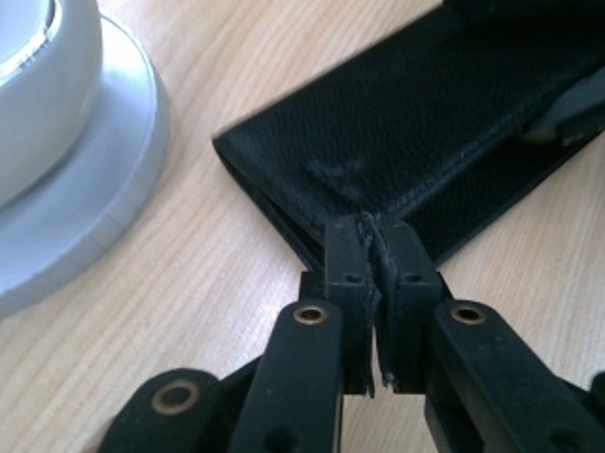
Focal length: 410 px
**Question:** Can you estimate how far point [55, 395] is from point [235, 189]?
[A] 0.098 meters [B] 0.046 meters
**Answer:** A

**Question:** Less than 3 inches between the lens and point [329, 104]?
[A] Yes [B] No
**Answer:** B

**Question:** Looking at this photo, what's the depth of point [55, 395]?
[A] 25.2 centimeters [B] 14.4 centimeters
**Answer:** B

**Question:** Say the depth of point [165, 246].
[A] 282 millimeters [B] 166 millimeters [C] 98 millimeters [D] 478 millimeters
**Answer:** B

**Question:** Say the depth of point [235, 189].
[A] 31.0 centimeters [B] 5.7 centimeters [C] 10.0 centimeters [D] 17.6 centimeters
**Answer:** D

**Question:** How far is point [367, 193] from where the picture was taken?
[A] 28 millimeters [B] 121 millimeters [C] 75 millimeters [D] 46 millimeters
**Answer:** B

